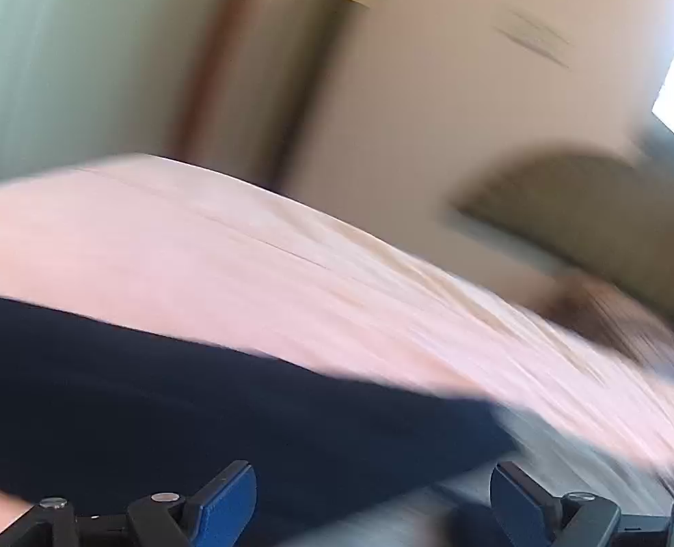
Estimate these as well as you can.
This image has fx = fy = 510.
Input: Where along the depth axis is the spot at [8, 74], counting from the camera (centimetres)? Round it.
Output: Roughly 58 cm.
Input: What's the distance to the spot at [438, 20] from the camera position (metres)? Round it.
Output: I'd say 1.21 m.
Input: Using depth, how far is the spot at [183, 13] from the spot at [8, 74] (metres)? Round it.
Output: Approximately 0.58 m.
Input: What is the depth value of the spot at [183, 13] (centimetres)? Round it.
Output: The camera is 105 cm from the spot at [183, 13].
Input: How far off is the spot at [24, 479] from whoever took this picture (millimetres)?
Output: It's roughly 140 mm from the lens.
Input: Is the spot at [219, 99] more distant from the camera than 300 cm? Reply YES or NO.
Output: NO
